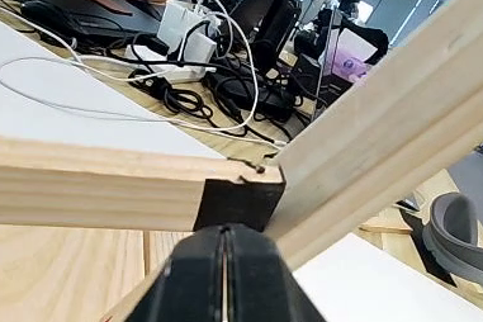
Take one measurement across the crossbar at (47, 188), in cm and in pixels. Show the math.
Actual size ≈ 2.4 cm
Opposite edges: (45, 225), (51, 144)
Apparent size = √((51 − 45)² + (225 − 144)²) = 81 px
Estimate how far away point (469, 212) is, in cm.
63.1
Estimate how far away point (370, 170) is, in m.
0.106
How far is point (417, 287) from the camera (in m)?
0.469
